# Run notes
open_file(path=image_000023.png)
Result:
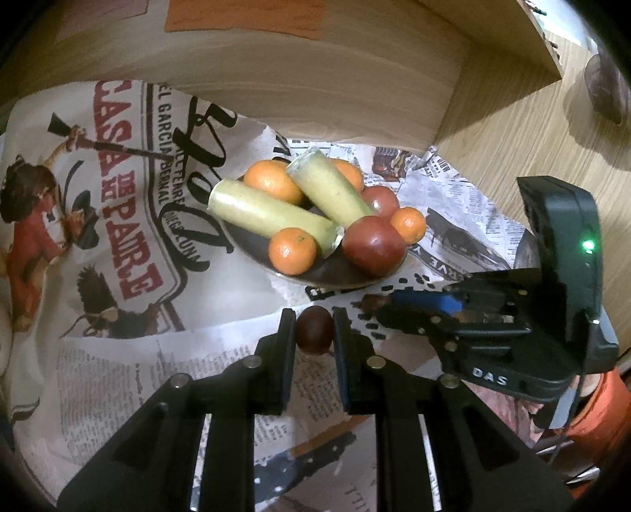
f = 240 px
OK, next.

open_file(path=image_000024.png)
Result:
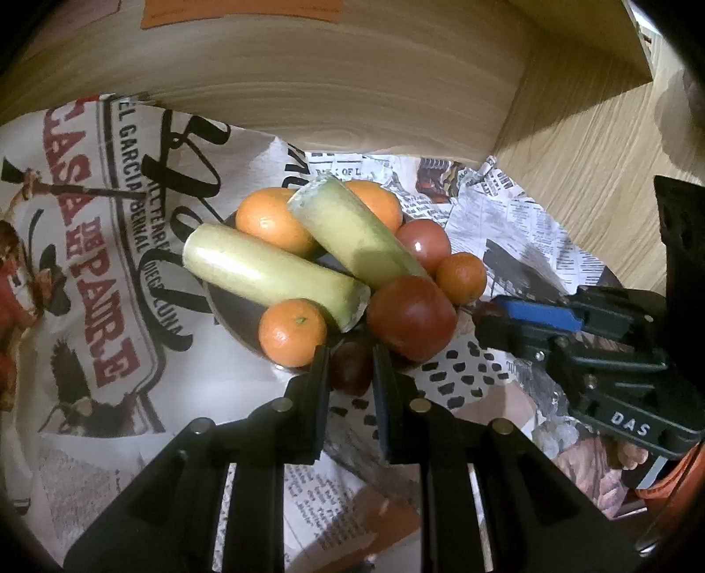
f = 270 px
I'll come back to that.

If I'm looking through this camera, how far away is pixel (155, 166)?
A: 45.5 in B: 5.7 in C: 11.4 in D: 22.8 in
B
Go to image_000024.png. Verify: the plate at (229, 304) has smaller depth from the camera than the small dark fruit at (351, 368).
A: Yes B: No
B
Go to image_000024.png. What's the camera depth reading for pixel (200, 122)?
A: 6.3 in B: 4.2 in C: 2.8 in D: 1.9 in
A
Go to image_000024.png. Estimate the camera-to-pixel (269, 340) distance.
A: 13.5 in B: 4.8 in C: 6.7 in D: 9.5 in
B
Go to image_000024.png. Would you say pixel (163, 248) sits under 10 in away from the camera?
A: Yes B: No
A
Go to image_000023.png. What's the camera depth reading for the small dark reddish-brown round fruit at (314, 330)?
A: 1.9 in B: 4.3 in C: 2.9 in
B
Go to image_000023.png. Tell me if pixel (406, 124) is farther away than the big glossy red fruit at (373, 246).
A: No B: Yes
B
